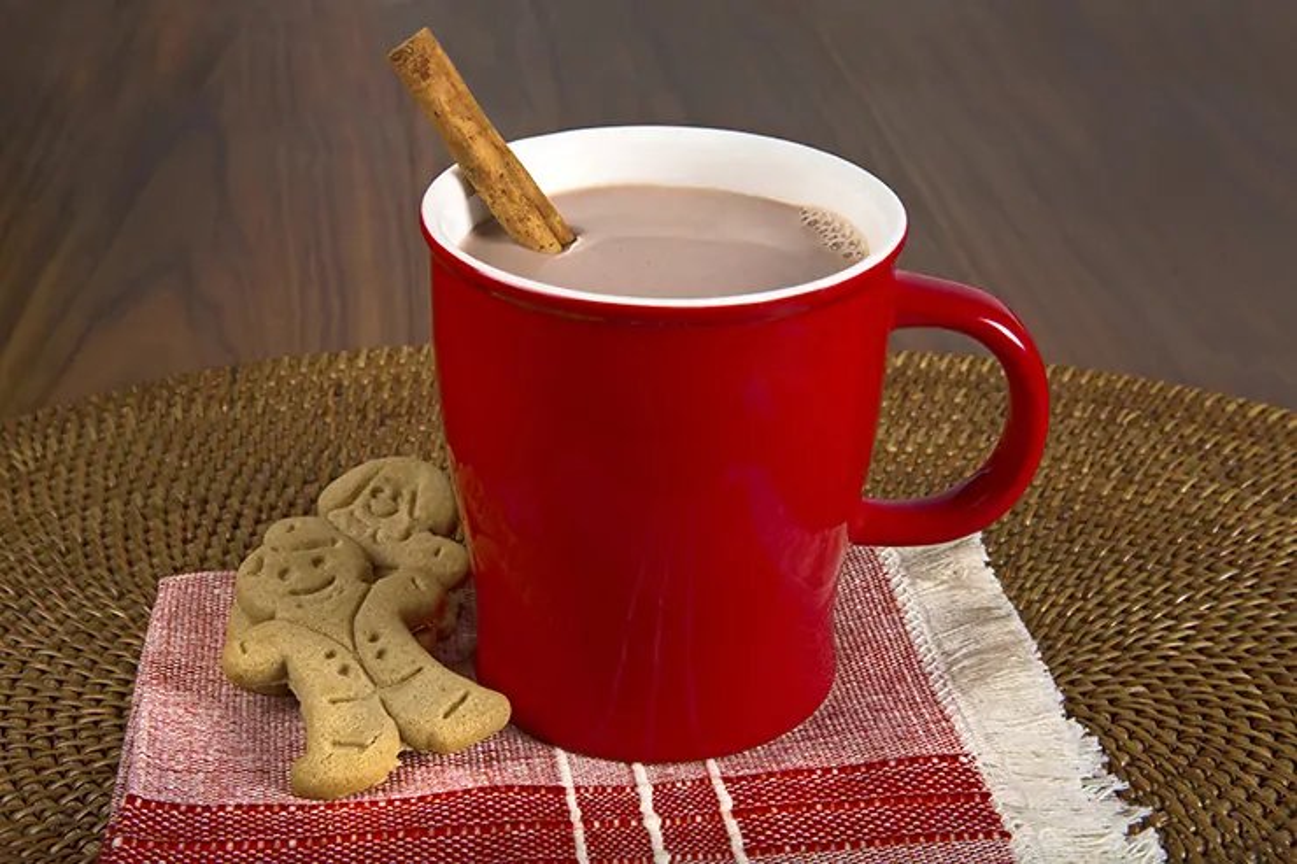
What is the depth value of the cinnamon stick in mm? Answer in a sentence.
It's roughly 473 mm from the lens.
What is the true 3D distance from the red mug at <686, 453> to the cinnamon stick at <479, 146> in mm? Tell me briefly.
Approximately 71 mm.
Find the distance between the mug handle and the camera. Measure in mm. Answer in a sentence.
The mug handle sits about 491 mm away.
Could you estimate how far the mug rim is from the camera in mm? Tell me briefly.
About 501 mm from the camera.
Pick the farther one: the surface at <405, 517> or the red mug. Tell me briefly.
The surface at <405, 517>.
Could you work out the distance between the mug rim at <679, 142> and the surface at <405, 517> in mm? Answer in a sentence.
My estimate is 93 mm.
